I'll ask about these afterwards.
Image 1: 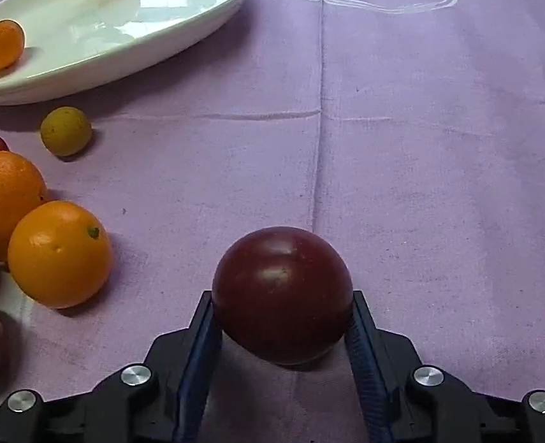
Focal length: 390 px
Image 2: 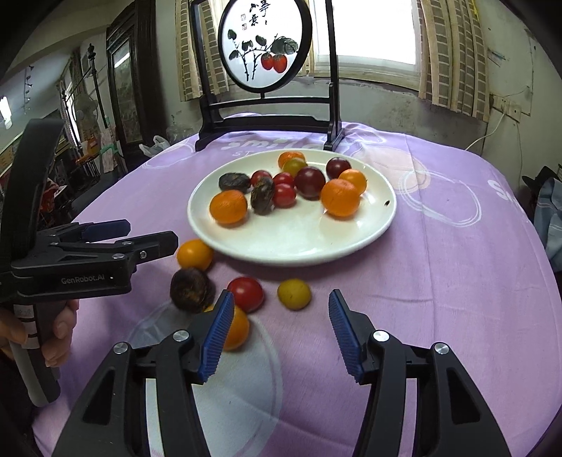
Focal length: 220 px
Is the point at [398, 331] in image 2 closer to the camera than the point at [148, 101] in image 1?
Yes.
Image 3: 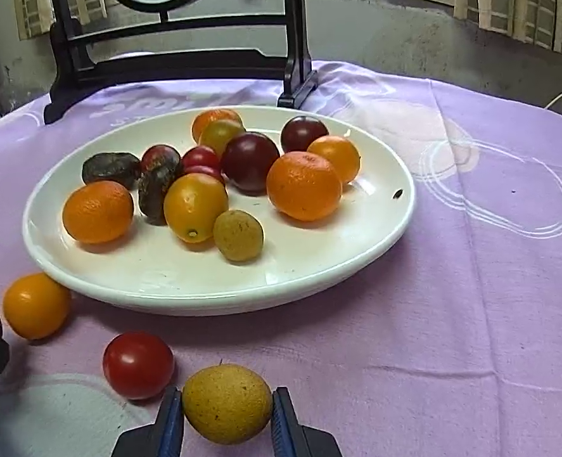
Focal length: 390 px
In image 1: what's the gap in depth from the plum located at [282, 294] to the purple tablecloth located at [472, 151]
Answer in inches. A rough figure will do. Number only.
3
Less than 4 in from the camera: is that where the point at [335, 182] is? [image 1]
No.
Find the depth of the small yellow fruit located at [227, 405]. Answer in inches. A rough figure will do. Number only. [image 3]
4
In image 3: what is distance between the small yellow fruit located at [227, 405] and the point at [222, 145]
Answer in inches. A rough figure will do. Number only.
8
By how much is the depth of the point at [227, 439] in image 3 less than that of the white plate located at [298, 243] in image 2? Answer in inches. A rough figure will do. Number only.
5
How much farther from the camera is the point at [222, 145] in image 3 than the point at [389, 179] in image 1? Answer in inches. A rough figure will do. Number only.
5
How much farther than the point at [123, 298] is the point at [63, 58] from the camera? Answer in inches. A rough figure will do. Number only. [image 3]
13
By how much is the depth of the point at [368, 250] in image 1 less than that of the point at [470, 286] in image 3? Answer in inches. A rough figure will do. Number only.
3
